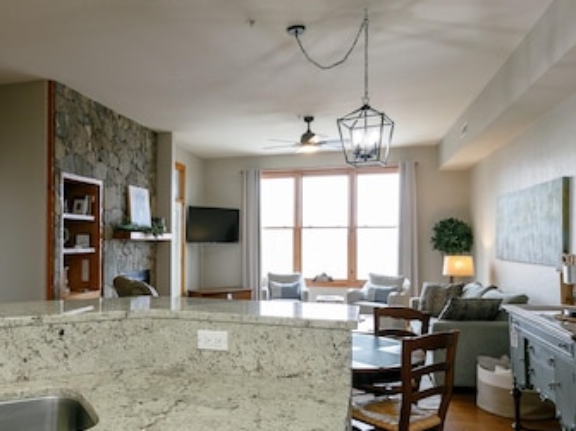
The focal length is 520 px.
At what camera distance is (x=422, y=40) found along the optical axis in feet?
13.5

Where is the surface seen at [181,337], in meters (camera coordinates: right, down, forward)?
(-0.39, 0.45, 1.83)

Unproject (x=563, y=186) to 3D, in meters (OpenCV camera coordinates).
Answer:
(2.19, -0.23, 4.75)

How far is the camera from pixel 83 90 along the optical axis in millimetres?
5014

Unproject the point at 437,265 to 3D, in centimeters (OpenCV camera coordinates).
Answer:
(230, 81, 881)

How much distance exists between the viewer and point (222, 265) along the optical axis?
9.37 m

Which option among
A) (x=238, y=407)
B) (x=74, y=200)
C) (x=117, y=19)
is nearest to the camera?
(x=238, y=407)

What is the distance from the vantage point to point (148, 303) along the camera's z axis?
2019mm

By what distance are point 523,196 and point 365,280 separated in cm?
353

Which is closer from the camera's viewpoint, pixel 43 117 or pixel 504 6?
pixel 504 6

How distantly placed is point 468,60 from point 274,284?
490 centimetres

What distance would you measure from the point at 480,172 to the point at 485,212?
672 millimetres

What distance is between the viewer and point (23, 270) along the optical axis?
4469 millimetres

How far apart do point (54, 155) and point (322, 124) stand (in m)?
3.43

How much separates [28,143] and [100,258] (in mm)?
1538

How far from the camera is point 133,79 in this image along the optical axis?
4738mm

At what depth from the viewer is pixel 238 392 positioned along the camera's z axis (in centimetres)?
159

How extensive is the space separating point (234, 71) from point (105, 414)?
3.75 metres

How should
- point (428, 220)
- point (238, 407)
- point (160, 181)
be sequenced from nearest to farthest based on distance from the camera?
point (238, 407)
point (160, 181)
point (428, 220)

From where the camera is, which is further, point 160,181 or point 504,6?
point 160,181

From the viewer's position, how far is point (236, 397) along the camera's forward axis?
1.54m

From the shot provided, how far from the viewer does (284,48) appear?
412cm
